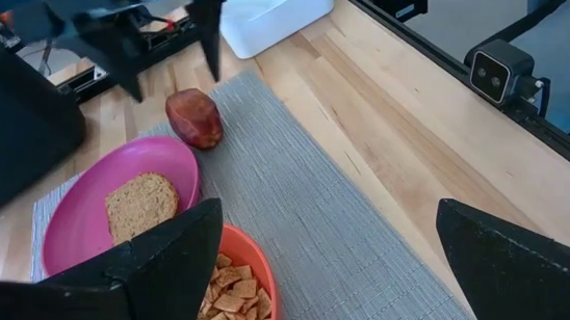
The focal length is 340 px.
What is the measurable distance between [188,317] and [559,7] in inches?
31.64

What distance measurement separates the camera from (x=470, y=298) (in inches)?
3.48

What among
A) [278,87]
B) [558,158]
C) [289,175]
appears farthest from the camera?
[278,87]

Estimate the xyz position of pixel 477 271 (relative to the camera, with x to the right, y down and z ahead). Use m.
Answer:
(0.050, 0.029, 0.084)

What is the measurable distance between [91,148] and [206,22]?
35.0 cm

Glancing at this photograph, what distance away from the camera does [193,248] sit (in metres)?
0.086

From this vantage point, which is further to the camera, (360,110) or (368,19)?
(368,19)

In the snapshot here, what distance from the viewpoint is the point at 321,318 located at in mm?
267

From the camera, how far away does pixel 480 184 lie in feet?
0.936

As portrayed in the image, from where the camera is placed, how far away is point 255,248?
0.799 ft

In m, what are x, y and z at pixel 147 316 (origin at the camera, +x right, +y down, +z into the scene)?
(-0.027, 0.031, 0.067)

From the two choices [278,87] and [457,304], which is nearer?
[457,304]

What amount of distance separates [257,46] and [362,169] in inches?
11.38

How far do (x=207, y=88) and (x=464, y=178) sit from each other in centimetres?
38.0

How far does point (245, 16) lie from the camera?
0.494m

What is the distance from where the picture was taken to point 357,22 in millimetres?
494

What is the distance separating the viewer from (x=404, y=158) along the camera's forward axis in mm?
327

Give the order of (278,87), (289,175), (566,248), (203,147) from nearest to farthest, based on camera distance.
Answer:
1. (566,248)
2. (289,175)
3. (203,147)
4. (278,87)

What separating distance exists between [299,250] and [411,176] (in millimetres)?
126

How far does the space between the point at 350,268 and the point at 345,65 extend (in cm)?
26.9

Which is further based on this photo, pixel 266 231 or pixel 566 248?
pixel 266 231

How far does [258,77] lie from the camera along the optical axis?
49.1 centimetres

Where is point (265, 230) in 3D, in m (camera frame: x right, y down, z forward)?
(-0.018, 0.069, 0.333)
